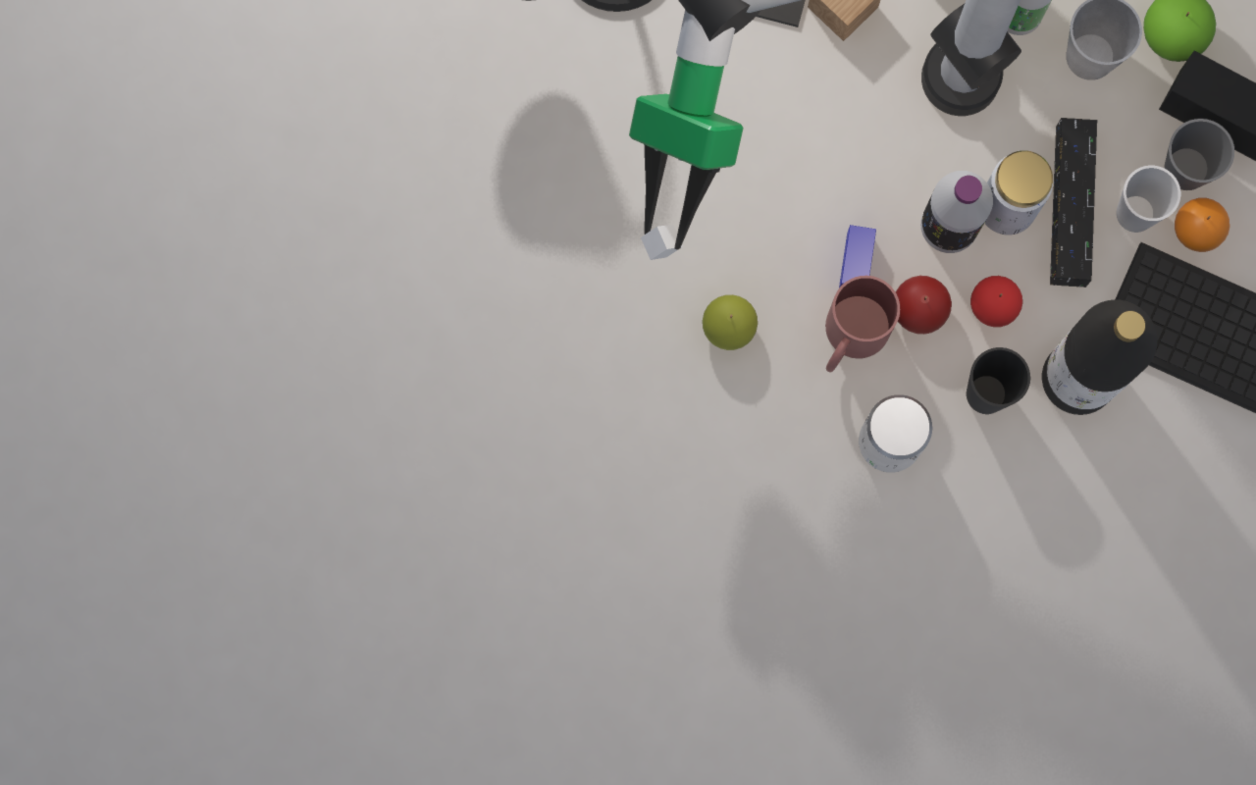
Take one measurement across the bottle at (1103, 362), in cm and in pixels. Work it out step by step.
Actual size ≈ 8.3 cm
Edge pixels: (1071, 330), (1126, 385)
Size in pixels = √((1126 − 1071)² + (385 − 330)²) = 78 px
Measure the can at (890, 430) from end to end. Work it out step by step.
Actual size ≈ 7.2 cm
Edge pixels: (869, 414), (921, 453)
Size in pixels = √((921 − 869)² + (453 − 414)²) = 65 px
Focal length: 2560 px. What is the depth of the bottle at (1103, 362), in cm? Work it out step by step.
Distance = focal length × actual size ÷ size in pixels = 2560 × 8.3 ÷ 78 = 272.4 cm
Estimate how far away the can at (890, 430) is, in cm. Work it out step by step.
Distance = focal length × actual size ÷ size in pixels = 2560 × 7.2 ÷ 65 = 283.6 cm
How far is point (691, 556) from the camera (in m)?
2.96
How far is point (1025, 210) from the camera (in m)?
2.91
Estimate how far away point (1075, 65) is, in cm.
302.1
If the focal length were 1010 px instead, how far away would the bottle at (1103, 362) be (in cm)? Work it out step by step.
Distance = focal length × actual size ÷ size in pixels = 1010 × 8.3 ÷ 78 = 107.5 cm
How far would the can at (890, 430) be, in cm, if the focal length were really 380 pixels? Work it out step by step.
Distance = focal length × actual size ÷ size in pixels = 380 × 7.2 ÷ 65 = 42.1 cm
